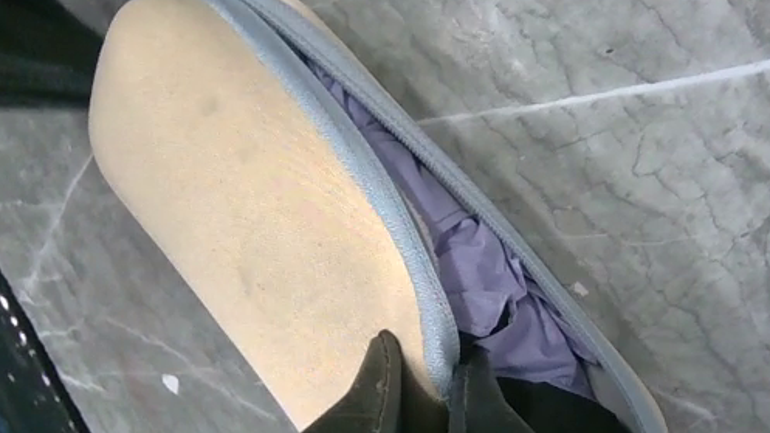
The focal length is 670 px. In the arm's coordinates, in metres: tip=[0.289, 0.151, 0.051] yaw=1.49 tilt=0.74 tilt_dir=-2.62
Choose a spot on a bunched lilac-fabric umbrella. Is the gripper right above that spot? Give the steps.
Bunched lilac-fabric umbrella: pixel (485, 286)
Spot straight below the gripper: (522, 299)
Error right in the image ≈ 0.003 m
Error up in the image ≈ 0.013 m
Image right, in the arm's axes = (cos(yaw), sin(yaw)) = (cos(1.49), sin(1.49)) = (0.081, 0.997)
Image up, in the arm's axes = (-sin(yaw), cos(yaw)) = (-0.997, 0.081)
Move = error right × image right + error up × image up = 0.003 × (0.081, 0.997) + 0.013 × (-0.997, 0.081) = (-0.013, 0.004) m
Target = tip + move = (0.289, 0.151) + (-0.013, 0.004) = (0.276, 0.155) m
Length of the move = √((-0.013)² + 0.004²) = 0.014 m
Lined up (within 0.02 m)? 0.014 < 0.02, so yes
